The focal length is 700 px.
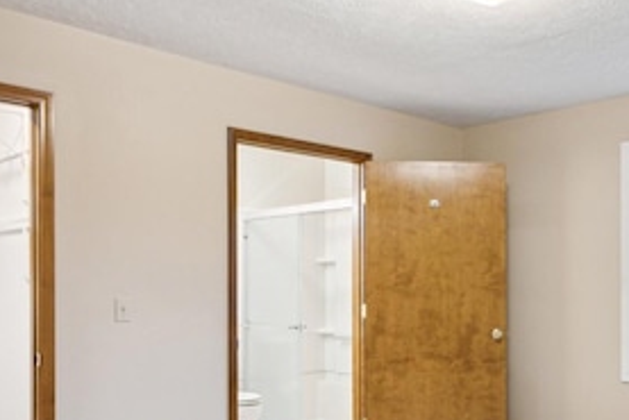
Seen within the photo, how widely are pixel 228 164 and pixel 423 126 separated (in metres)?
1.64

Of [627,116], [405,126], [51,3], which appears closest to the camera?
[51,3]

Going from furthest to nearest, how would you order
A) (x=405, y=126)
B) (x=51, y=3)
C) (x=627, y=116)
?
(x=405, y=126)
(x=627, y=116)
(x=51, y=3)

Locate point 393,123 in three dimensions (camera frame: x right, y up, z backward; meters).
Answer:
(0.56, 0.58, -4.81)

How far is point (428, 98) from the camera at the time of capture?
4445mm

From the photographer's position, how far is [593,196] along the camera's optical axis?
427cm

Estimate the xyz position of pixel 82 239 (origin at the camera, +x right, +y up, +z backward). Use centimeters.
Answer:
(-102, -15, -347)

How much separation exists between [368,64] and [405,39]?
44cm

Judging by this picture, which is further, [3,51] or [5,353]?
[5,353]

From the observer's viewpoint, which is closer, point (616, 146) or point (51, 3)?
point (51, 3)

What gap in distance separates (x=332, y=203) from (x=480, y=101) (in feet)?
4.68

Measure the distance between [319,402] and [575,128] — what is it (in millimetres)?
3023

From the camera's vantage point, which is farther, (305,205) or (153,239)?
(305,205)

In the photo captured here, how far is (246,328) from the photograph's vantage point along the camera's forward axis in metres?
5.92

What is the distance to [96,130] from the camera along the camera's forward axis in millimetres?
3566

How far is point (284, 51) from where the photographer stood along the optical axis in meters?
3.67

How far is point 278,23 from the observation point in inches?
130

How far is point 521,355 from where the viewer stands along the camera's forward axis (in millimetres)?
4639

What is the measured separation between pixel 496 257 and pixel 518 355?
766 millimetres

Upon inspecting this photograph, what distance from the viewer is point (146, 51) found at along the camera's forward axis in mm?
3748

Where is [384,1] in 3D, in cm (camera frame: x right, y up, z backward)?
(31, 85, -298)

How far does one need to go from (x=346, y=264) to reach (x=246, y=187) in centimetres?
116

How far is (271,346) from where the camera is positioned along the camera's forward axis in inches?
224
